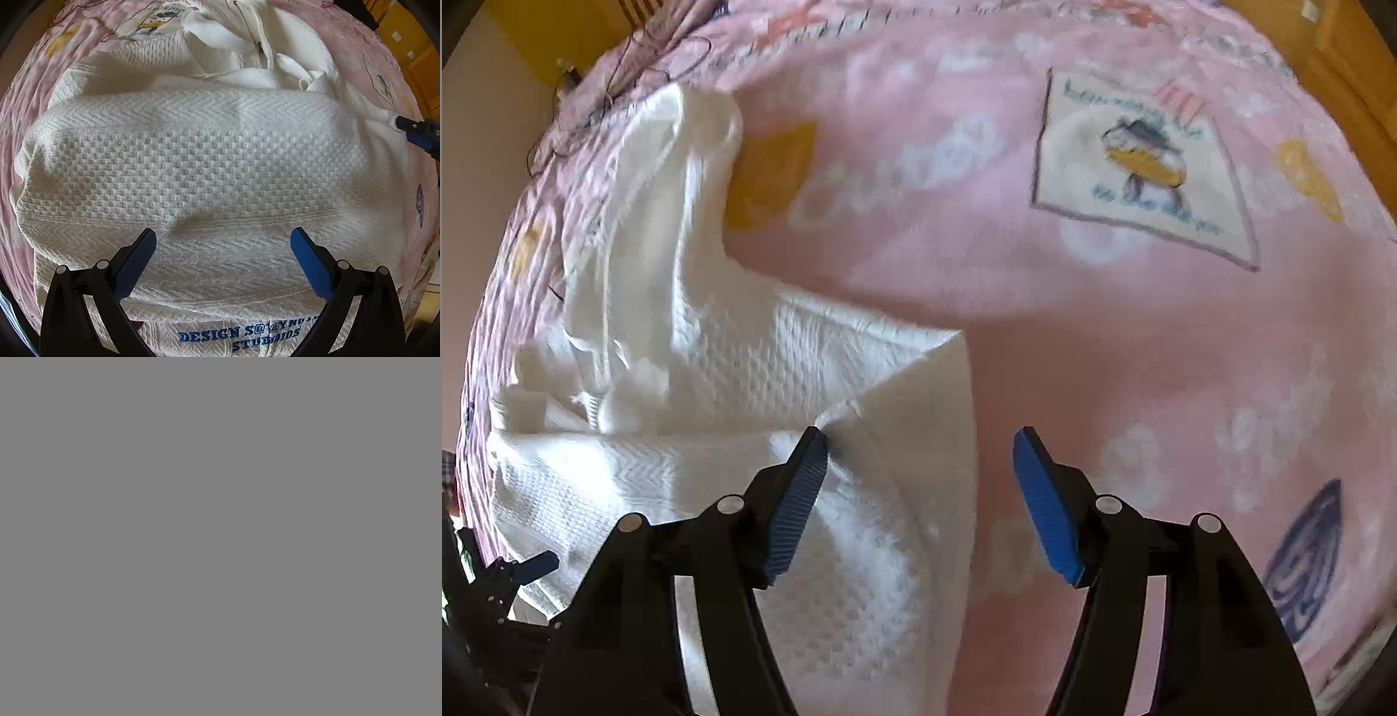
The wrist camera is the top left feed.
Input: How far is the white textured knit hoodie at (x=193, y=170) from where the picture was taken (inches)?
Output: About 4.9in.
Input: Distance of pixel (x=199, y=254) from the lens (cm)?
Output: The camera is 11.8cm from pixel (x=199, y=254).
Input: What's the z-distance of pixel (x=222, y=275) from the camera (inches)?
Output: Around 4.4in.
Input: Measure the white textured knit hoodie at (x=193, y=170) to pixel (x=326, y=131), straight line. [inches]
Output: Straight line: 5.2in.
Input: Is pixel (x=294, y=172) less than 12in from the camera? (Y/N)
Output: Y
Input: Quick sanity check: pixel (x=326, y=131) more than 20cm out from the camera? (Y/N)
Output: N
